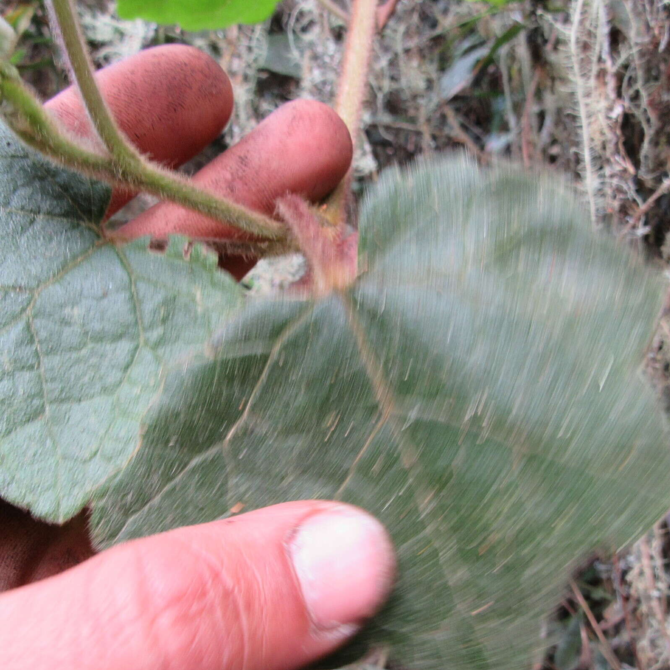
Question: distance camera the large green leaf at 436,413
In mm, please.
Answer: Approximately 139 mm.

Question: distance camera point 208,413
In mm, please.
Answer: Approximately 142 mm.

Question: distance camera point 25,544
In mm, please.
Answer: Approximately 193 mm.

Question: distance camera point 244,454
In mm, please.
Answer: Approximately 143 mm.

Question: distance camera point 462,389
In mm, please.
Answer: Approximately 137 mm.

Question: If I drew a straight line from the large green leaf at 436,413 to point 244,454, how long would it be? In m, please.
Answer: Approximately 0.031 m.

